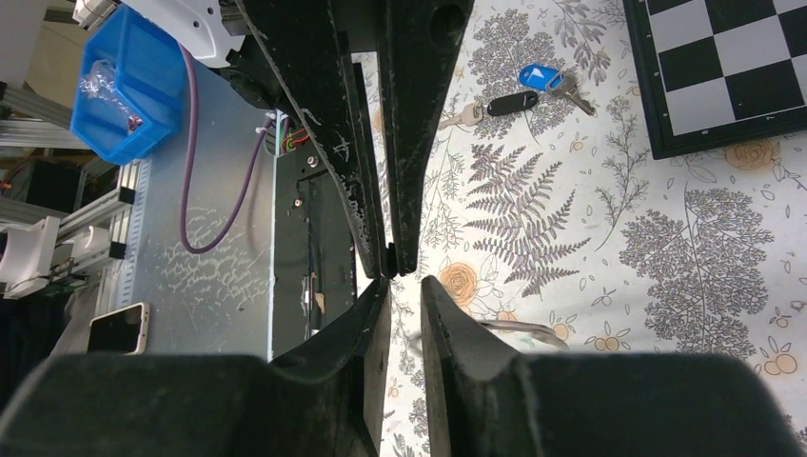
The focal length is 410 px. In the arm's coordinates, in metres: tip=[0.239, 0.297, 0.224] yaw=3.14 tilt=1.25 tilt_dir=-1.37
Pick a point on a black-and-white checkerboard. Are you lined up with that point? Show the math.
Black-and-white checkerboard: at (718, 48)
Spot straight below the gripper: (549, 329)
Error right in the image ≈ 0.147 m
Error up in the image ≈ 0.188 m
Image right, in the arm's axes = (cos(yaw), sin(yaw)) = (cos(3.14), sin(3.14)) = (-1.000, 0.002)
Image up, in the arm's axes = (-sin(yaw), cos(yaw)) = (-0.002, -1.000)
Move = error right × image right + error up × image up = 0.147 × (-1.000, 0.002) + 0.188 × (-0.002, -1.000) = (-0.147, -0.188) m
Target = tip + move = (0.239, 0.297) + (-0.147, -0.188) = (0.092, 0.109) m
Length of the move = √((-0.147)² + (-0.188)²) = 0.239 m
Lined up (within 0.02 m)? 0.239 ≥ 0.02, so no
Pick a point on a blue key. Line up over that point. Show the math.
Blue key: at (539, 76)
Spot straight below the gripper: (549, 329)
Error right in the image ≈ 0.019 m (measured parallel to the ground, though from here the point appears left of the landing spot)
Error up in the image ≈ 0.229 m
Image right, in the arm's axes = (cos(yaw), sin(yaw)) = (cos(3.14), sin(3.14)) = (-1.000, 0.002)
Image up, in the arm's axes = (-sin(yaw), cos(yaw)) = (-0.002, -1.000)
Move = error right × image right + error up × image up = 0.019 × (-1.000, 0.002) + 0.229 × (-0.002, -1.000) = (-0.019, -0.229) m
Target = tip + move = (0.239, 0.297) + (-0.019, -0.229) = (0.220, 0.068) m
Length of the move = √((-0.019)² + (-0.229)²) = 0.230 m
Lined up before the move (within 0.02 m)? 0.230 ≥ 0.02, so no
